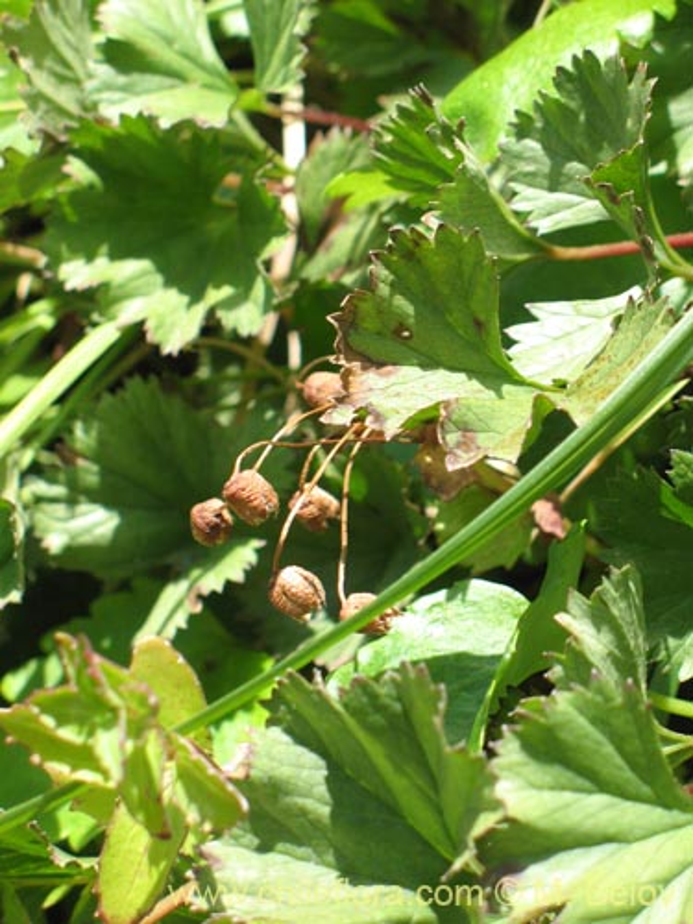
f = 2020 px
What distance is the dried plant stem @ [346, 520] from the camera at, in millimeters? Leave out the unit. 225
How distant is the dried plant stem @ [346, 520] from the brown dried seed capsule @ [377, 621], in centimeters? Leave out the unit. 2.6
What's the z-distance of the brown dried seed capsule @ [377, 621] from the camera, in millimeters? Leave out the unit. 201
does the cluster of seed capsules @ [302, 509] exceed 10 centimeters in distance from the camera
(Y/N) Y
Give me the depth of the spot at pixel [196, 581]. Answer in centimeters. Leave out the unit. 23.1
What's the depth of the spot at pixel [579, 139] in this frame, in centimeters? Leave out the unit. 20.7
